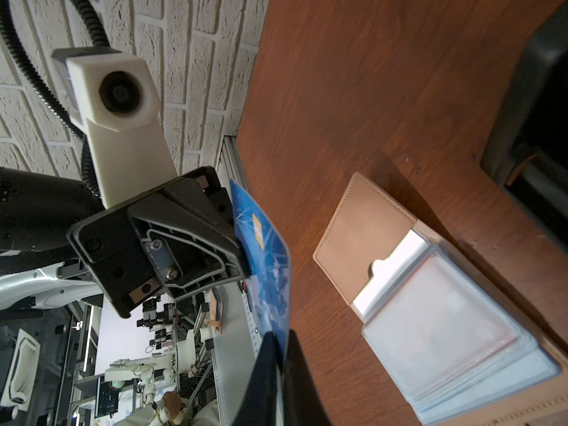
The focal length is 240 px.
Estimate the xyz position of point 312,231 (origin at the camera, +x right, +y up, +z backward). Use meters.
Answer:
(0.034, -0.021, -0.293)

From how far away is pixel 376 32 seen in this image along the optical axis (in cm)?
19.8

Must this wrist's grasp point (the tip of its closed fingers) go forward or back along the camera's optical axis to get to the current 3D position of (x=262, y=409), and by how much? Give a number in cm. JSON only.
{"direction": "back", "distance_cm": 3.5}

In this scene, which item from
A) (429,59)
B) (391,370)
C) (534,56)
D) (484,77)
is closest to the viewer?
(534,56)

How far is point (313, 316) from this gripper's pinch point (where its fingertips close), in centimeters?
21.7

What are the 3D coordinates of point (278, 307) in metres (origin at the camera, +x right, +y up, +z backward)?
(-0.002, -0.033, -0.089)

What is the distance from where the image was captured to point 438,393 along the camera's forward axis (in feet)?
0.523

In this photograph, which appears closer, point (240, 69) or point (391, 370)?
point (391, 370)

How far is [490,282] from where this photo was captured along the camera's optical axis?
0.137 meters

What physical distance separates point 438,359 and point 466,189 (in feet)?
0.343

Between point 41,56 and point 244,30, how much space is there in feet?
1.159

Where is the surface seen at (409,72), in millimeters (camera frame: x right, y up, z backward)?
(92, 97, -174)

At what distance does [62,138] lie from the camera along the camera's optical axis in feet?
1.657

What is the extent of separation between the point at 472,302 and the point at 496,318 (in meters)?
0.012

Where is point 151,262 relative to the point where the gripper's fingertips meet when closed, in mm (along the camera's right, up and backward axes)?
(-92, 15, -75)

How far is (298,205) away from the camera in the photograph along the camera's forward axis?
320 mm

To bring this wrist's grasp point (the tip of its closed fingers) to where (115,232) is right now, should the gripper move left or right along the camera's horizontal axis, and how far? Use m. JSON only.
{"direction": "left", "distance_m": 0.108}

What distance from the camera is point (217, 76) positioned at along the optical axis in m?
0.515

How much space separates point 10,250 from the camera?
16.8 cm

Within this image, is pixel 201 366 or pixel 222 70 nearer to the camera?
pixel 222 70

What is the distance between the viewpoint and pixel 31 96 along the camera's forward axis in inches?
17.03

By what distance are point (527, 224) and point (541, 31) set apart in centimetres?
9.9

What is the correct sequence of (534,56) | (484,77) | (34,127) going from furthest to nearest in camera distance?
(34,127) → (484,77) → (534,56)

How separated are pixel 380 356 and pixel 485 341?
81 millimetres

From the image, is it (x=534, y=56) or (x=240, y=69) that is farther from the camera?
(x=240, y=69)

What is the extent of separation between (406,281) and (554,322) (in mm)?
73

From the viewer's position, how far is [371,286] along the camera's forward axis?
0.208 metres
